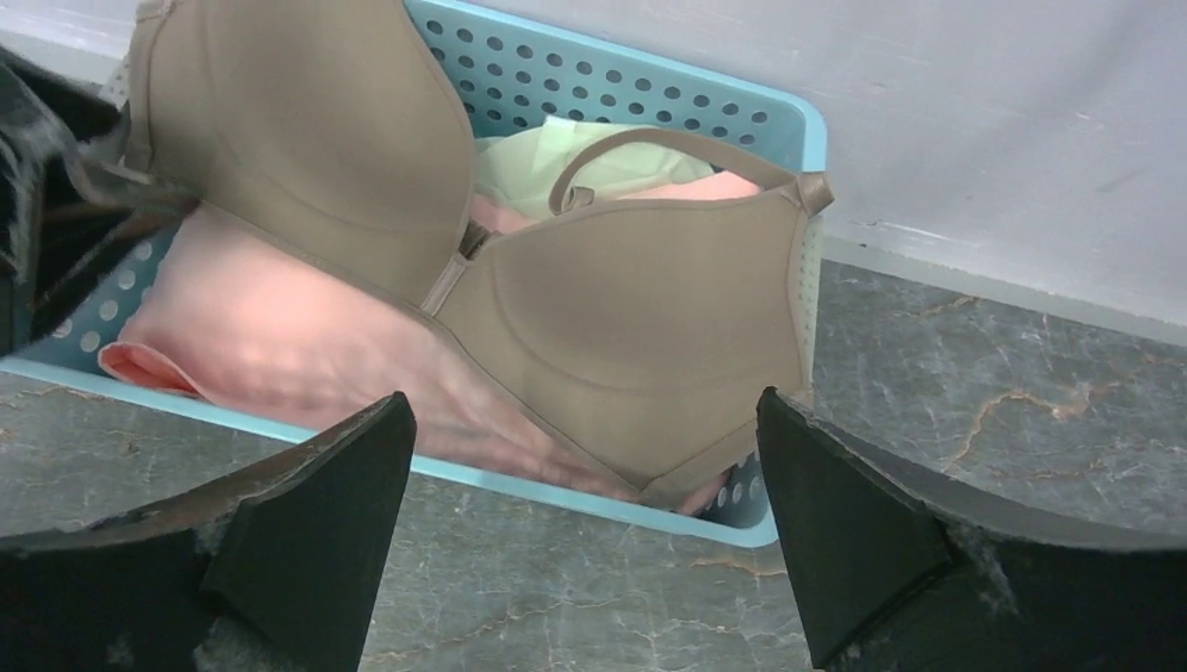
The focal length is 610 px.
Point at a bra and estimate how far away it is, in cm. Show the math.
Pixel: (620, 311)
Opposite edges: (128, 93), (809, 369)
Size in the image = sqrt((809 - 128)^2 + (369 - 93)^2) = 735 px
True size ≈ 28.2 cm
Depth = focal length * true size / size in the image = 610 * 28.2 / 735 = 23.4 cm
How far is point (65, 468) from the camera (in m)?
0.26
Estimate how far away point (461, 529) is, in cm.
27.5
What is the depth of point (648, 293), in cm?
25.6
